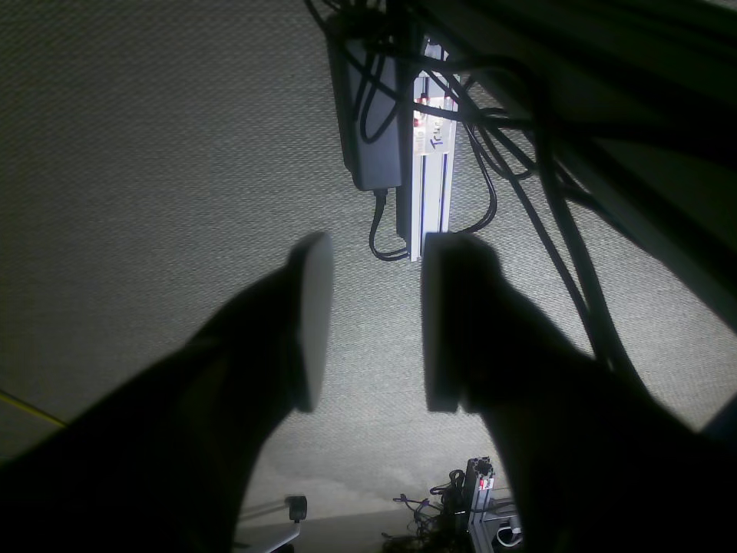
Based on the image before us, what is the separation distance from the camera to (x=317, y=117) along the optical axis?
57.2cm

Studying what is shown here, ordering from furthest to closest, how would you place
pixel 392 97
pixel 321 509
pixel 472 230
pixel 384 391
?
pixel 321 509 → pixel 384 391 → pixel 472 230 → pixel 392 97

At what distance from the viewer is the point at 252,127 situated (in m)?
0.576

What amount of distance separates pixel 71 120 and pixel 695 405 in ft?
4.783

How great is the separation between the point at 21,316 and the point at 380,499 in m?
1.081

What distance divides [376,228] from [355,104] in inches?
8.71

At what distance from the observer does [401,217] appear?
643 millimetres

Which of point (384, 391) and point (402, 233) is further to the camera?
point (384, 391)

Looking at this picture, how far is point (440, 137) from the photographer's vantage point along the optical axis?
0.533 meters

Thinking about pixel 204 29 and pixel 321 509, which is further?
pixel 321 509

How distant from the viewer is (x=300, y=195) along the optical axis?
642mm

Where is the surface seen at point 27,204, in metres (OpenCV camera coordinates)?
(-0.497, -0.105, 0.631)

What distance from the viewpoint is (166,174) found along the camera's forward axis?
24.06 inches

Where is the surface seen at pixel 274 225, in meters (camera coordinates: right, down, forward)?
(-0.148, -0.081, 0.672)

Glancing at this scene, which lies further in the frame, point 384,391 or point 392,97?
point 384,391

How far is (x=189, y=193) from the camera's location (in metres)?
0.631

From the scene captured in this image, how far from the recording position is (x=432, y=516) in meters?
1.466

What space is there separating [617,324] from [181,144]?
860 mm

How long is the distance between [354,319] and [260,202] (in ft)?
0.955

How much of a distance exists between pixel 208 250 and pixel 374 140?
33.7 cm

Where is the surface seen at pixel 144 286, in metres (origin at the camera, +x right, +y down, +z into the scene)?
(-0.381, 0.018, 0.733)

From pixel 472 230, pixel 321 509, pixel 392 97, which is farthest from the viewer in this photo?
pixel 321 509

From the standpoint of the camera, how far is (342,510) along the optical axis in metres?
1.359
